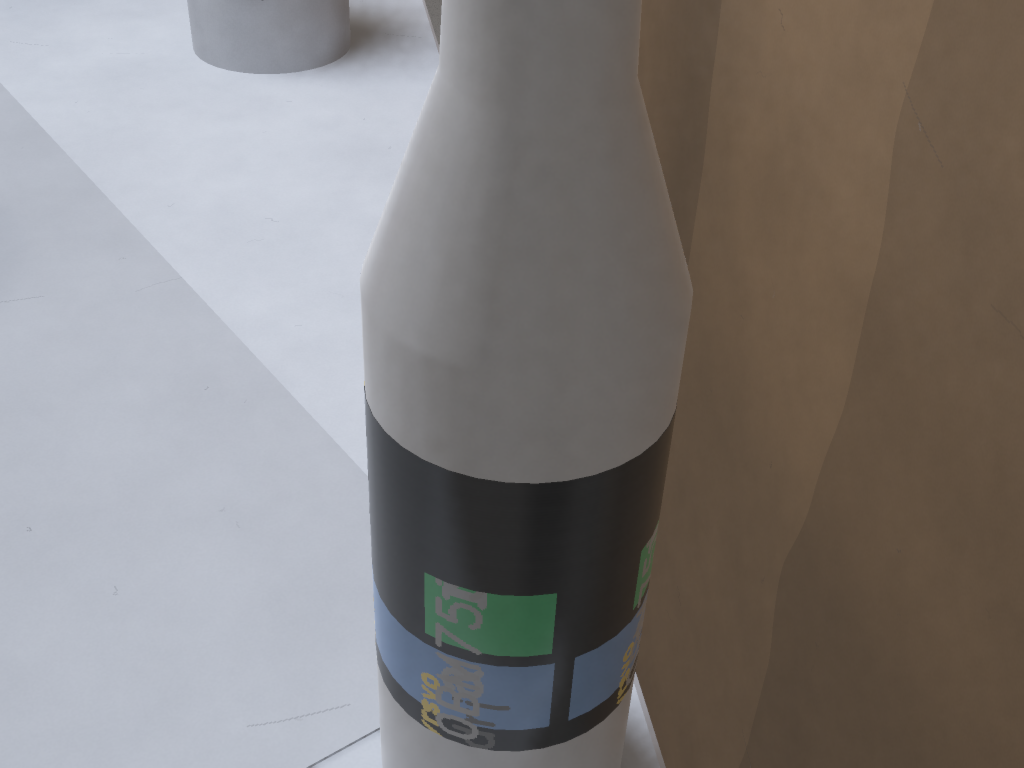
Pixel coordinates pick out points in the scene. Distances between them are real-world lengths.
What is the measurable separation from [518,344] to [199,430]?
229 millimetres

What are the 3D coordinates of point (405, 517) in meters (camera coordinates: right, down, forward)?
(-0.020, 0.025, 0.219)

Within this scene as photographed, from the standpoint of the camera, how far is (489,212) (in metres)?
0.182

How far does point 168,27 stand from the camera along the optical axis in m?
0.683

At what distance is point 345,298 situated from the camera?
460 millimetres

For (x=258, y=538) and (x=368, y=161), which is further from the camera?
(x=368, y=161)

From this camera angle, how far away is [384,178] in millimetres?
542

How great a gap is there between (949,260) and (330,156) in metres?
0.291

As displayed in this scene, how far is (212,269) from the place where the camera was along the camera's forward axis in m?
0.473

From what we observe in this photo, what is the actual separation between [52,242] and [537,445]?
0.351m

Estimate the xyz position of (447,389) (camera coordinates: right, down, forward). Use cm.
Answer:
(-1.1, 0.1, 19.4)

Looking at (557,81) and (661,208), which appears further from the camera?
(661,208)

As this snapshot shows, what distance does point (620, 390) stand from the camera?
196 millimetres

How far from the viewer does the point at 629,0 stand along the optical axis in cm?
17.4

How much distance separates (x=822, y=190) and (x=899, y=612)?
0.570ft

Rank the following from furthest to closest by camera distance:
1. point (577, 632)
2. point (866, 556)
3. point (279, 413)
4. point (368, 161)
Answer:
1. point (368, 161)
2. point (866, 556)
3. point (279, 413)
4. point (577, 632)

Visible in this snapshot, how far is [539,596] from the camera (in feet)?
0.722

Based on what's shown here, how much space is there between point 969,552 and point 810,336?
0.142 m

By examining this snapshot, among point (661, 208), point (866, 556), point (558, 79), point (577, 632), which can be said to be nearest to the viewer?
point (558, 79)

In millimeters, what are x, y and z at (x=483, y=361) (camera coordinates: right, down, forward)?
(-5, -4, 189)

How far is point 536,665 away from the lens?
232mm

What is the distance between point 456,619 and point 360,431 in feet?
0.576

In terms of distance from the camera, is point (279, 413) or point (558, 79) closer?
point (558, 79)
